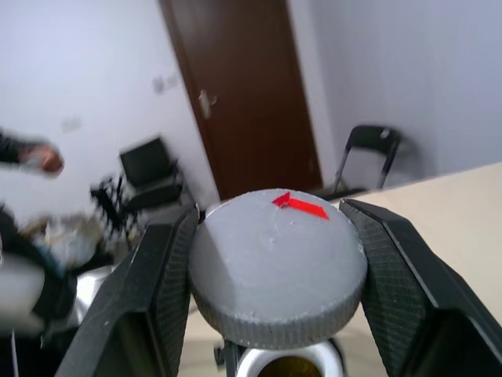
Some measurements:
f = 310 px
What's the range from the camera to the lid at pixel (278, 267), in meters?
~0.076 meters

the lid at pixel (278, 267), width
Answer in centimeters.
~4.6 centimeters

